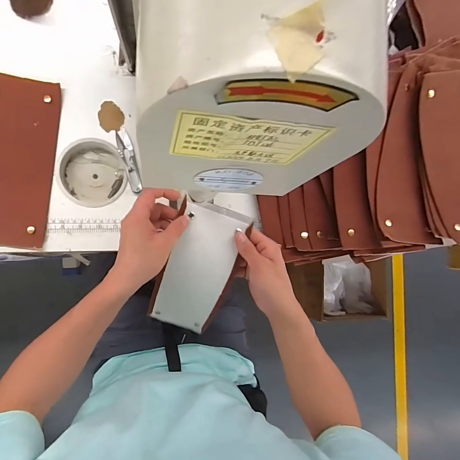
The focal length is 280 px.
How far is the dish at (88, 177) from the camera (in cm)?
46.7
